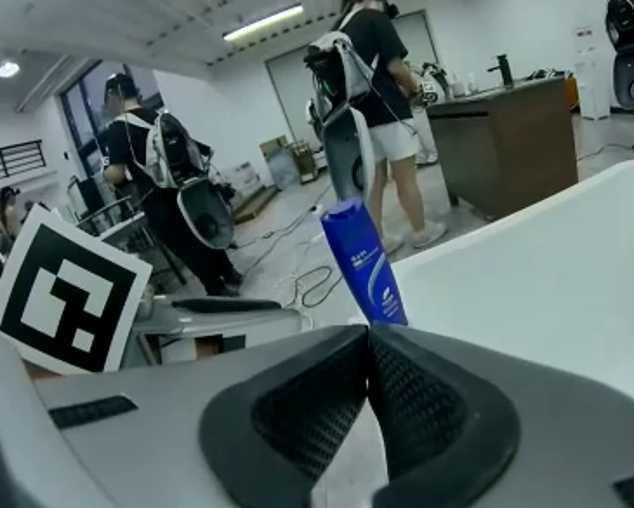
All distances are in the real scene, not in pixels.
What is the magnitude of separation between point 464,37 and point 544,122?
15.174 ft

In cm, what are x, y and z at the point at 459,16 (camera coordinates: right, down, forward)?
(252.5, -435.5, 313.9)

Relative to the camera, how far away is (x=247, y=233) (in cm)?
316.7

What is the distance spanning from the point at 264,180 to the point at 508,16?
535.9cm

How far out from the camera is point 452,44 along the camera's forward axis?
11.276 ft

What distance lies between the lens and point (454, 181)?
4.744 ft

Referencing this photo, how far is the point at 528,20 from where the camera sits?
2116 millimetres

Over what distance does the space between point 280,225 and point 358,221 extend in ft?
9.038

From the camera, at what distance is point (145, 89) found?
14.469 ft

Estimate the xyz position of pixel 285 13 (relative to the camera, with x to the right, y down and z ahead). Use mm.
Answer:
(-563, -3060, 2577)

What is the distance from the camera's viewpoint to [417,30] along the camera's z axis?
3.426m

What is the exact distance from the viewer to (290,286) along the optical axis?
174.1 centimetres

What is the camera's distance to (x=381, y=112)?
3.425 ft

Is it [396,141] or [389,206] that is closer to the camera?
[396,141]

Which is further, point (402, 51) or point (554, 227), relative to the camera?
point (402, 51)

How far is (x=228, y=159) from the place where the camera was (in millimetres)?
4799

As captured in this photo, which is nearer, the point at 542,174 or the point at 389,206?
the point at 542,174

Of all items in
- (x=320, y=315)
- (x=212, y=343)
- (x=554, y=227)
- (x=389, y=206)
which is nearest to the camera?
(x=212, y=343)

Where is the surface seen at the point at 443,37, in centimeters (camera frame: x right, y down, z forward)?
(223.0, -393.5, 340.0)

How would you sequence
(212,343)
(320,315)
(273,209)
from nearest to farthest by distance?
(212,343), (320,315), (273,209)

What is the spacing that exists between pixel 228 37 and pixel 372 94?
310.2 cm

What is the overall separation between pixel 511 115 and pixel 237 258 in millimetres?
2476

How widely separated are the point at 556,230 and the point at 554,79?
956 mm
